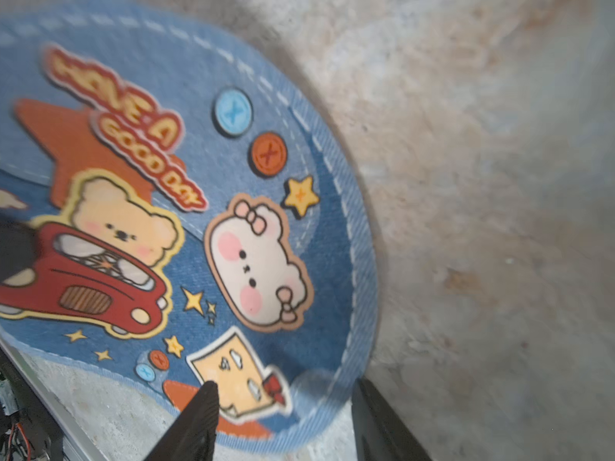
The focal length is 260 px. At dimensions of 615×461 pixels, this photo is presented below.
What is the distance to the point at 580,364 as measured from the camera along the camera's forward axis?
2.77 inches

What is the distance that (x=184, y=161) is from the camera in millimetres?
91

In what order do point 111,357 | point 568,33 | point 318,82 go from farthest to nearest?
point 111,357 → point 318,82 → point 568,33

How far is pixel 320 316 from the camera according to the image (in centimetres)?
9.6

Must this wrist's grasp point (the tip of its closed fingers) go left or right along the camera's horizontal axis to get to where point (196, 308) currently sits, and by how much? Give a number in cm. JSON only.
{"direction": "left", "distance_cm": 4.5}

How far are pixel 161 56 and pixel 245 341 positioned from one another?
104 millimetres

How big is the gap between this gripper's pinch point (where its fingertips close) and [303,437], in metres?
0.034

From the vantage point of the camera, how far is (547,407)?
74 millimetres

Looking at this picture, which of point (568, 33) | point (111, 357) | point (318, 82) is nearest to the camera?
point (568, 33)

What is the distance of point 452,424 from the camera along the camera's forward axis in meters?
0.085

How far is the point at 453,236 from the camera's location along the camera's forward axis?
7.7cm

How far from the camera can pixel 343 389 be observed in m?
0.098

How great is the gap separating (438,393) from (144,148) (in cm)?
12.8

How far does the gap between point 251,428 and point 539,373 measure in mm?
114

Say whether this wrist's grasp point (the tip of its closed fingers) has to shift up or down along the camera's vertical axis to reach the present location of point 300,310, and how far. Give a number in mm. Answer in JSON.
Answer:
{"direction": "up", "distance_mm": 25}

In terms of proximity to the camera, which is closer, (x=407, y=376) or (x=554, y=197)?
(x=554, y=197)

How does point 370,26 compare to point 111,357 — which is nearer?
point 370,26

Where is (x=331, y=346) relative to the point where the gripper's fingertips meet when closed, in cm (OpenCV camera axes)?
(1.6, -1.3, 0.4)

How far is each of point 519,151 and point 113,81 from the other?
120 millimetres

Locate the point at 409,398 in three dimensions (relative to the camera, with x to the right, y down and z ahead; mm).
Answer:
(34, 54, 89)

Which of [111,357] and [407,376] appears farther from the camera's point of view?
[111,357]

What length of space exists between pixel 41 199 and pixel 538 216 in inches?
6.64

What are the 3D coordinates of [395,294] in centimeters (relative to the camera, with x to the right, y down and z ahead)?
(2.8, 2.0, 8.6)

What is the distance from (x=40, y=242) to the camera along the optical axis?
104 millimetres

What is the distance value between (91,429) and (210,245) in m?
0.245

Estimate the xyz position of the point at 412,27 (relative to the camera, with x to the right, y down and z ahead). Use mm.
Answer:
(27, -50, 73)

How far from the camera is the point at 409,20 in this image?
0.073 m
